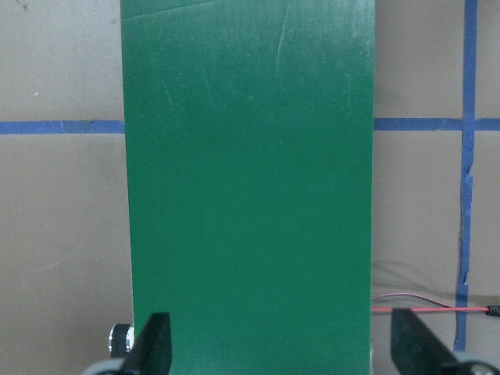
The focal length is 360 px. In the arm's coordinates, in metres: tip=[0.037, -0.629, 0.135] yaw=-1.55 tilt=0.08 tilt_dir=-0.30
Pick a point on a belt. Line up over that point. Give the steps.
Belt: pixel (250, 195)
Spot straight below the gripper: (268, 277)
Error right in the picture ≈ -0.011 m
Error up in the picture ≈ 0.051 m
Picture right, in the arm's axes = (cos(yaw), sin(yaw)) = (cos(-1.55), sin(-1.55)) = (0.021, -1.000)
Picture up, in the arm's axes = (-sin(yaw), cos(yaw)) = (1.000, 0.021)
Move = error right * picture right + error up * picture up = -0.011 * (0.021, -1.000) + 0.051 * (1.000, 0.021) = (0.051, 0.012) m
New position = tip + move = (0.037, -0.629) + (0.051, 0.012) = (0.088, -0.617) m
Distance to move = sqrt(0.051^2 + 0.012^2) = 0.052 m
Lined up to begin with (within 0.02 m)? 0.052 >= 0.02, so no
